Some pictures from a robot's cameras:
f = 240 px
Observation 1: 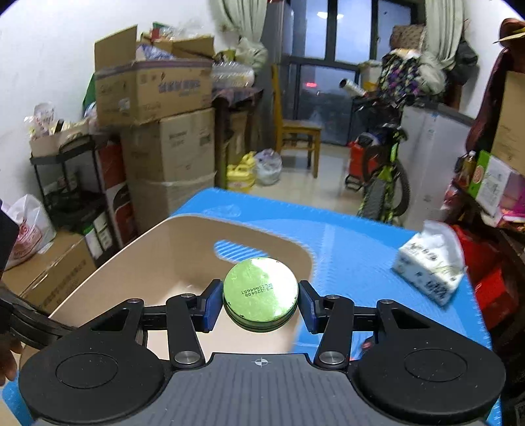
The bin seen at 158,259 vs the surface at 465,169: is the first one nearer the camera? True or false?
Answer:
True.
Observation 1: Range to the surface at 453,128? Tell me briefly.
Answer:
37.9 inches.
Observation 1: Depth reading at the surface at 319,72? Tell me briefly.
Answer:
That's 100.2 inches.
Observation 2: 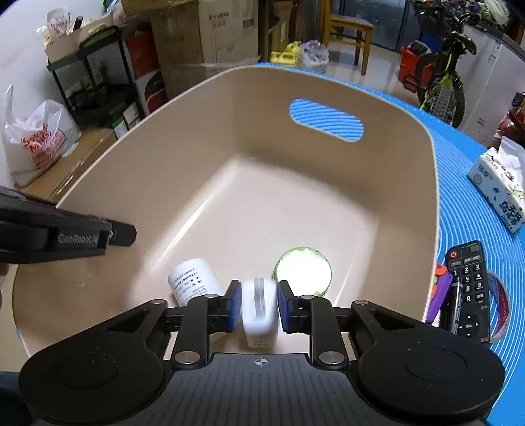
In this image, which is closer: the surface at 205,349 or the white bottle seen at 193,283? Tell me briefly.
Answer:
The surface at 205,349, it seems.
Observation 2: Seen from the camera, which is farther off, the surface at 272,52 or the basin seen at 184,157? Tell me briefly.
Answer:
The surface at 272,52 is further.
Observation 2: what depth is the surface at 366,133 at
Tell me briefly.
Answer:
8.5 inches or so.
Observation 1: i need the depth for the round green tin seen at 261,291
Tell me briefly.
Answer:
Roughly 4.8 inches.
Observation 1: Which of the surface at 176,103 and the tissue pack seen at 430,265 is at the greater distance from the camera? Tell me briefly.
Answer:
I think the surface at 176,103.
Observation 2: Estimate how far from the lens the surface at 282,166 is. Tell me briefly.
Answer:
Roughly 11.4 inches.
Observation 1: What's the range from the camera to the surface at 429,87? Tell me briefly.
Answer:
Roughly 49.2 inches from the viewpoint.
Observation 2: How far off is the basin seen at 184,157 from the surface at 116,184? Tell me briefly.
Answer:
Approximately 3.1 inches.
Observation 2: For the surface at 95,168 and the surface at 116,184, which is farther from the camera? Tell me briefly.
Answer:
The more distant is the surface at 116,184.
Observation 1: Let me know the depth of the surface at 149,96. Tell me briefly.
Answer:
About 27.6 inches.
